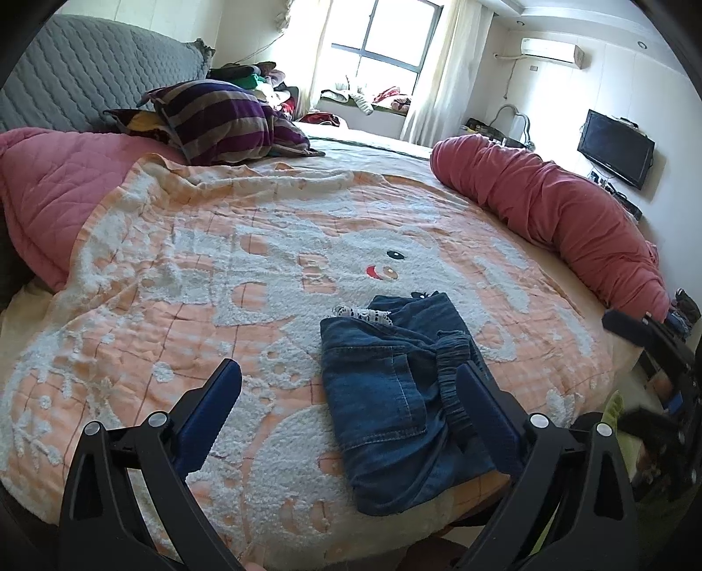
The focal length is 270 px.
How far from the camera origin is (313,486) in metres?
0.169

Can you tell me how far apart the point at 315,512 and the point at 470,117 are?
12.293 ft

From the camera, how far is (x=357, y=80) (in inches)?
96.75

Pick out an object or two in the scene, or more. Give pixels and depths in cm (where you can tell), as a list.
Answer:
- blue denim pants [395, 395]: 20.4 cm
- pink quilt [57, 185]
- TV [614, 149]
- striped pillow [220, 119]: 52.9 cm
- rolled red duvet [562, 220]: 63.4 cm

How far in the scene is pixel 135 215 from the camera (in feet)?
1.135

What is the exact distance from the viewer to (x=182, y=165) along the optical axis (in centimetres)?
46.7

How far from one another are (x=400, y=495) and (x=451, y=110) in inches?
133.81

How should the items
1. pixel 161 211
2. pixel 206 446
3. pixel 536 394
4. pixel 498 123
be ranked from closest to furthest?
pixel 206 446, pixel 536 394, pixel 161 211, pixel 498 123

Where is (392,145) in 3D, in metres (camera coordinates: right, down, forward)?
(0.261, -0.849, 1.418)

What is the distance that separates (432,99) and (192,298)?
10.602 feet

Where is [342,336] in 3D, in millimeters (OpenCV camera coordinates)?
(-5, 45, 257)

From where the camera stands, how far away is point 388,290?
38.6cm

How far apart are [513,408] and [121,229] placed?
497mm

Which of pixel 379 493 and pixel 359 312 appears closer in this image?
pixel 379 493

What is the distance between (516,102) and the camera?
2.172 m

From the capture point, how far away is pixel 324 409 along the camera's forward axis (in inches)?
8.97

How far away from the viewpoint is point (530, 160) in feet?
2.232

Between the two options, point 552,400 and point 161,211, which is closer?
point 552,400
